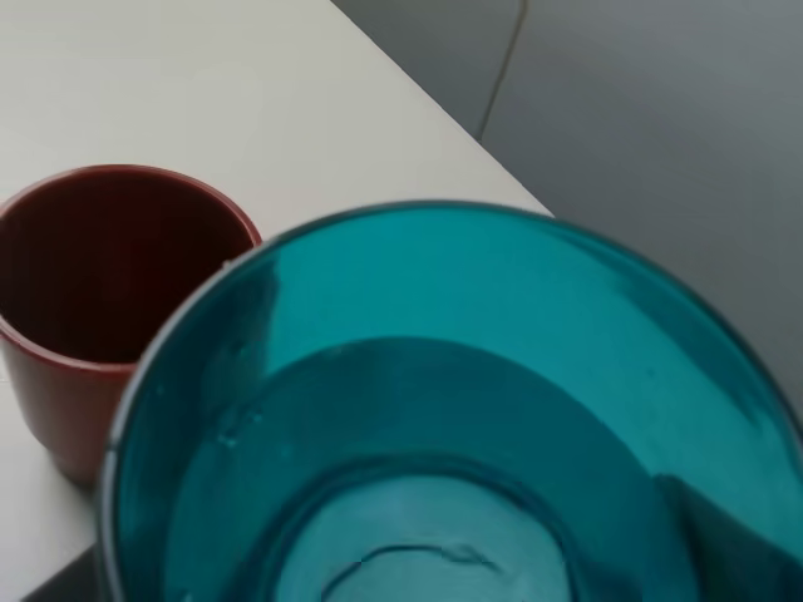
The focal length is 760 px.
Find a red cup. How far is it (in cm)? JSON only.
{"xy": [107, 245], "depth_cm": 27.4}
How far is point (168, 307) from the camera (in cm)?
30.4
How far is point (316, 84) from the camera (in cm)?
44.3
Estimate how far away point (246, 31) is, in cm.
45.8
